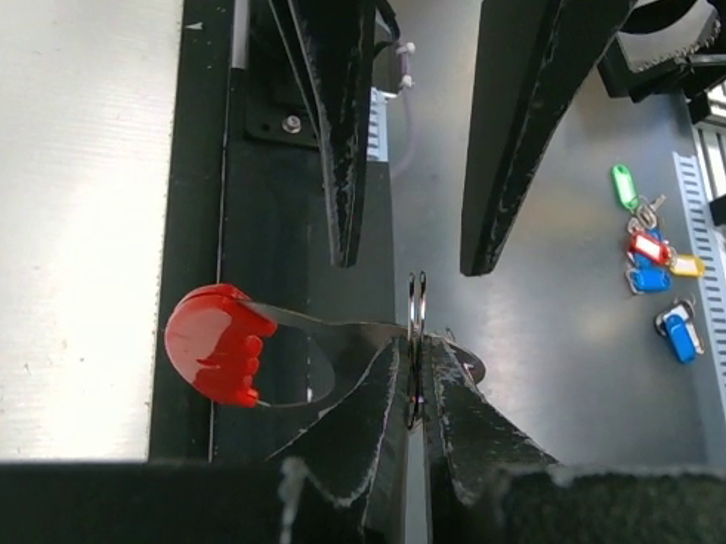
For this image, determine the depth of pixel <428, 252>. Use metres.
0.517 m.
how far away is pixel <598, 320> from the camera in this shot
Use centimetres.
55.9 cm.
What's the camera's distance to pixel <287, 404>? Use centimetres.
44.0 cm.
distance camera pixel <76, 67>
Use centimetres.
46.2 cm.
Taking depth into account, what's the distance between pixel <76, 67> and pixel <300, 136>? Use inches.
6.3 in.
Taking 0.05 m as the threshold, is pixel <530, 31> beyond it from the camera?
Yes.
